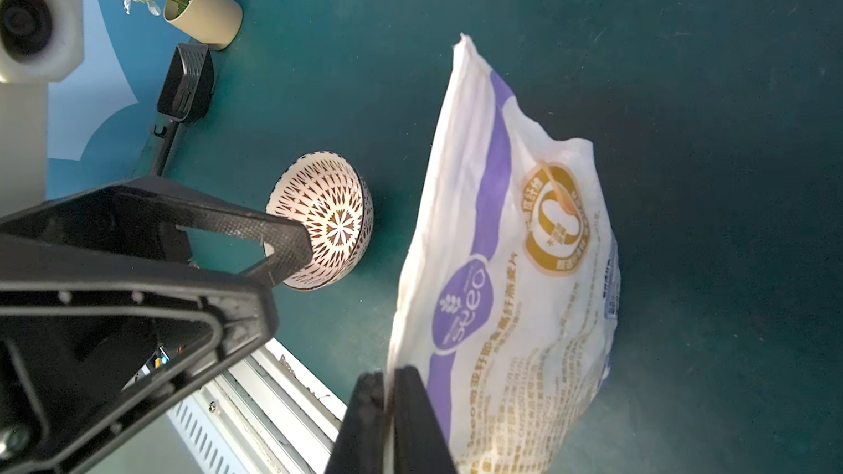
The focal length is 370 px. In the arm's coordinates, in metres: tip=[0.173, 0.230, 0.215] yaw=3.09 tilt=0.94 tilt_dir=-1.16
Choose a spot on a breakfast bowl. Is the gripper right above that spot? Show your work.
Breakfast bowl: at (329, 222)
Where the gripper would land: (531, 362)
Gap right in the picture ≈ -0.168 m
Gap up in the picture ≈ 0.111 m
Picture right, in the arm's axes = (cos(yaw), sin(yaw)) = (cos(3.09), sin(3.09)) = (-0.999, 0.052)
Picture up, in the arm's axes = (-sin(yaw), cos(yaw)) = (-0.052, -0.999)
Move = gap right × picture right + gap up × picture up = -0.168 × (-0.999, 0.052) + 0.111 × (-0.052, -0.999) = (0.162, -0.120) m
New position = tip + move = (0.173, 0.230) + (0.162, -0.120) = (0.335, 0.110) m
Distance to move = √(0.162² + (-0.120)²) = 0.202 m
Lined up (within 0.02 m)? 0.202 ≥ 0.02, so no
